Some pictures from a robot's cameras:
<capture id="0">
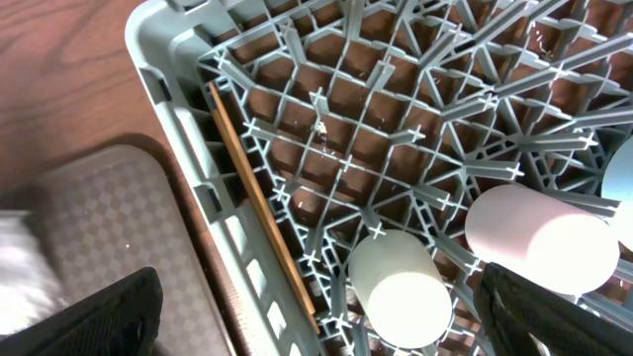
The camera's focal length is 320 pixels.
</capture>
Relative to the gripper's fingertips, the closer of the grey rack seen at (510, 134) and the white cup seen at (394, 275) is the white cup.
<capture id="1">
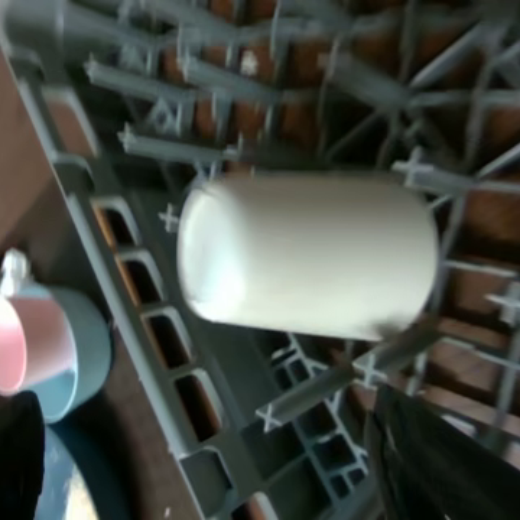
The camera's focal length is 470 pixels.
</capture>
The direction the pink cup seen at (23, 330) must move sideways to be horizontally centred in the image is right.
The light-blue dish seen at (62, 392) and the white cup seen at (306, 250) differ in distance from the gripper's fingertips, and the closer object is the white cup.
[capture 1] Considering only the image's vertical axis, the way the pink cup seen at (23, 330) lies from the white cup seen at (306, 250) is down.
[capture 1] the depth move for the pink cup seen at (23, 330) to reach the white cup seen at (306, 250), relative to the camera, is closer
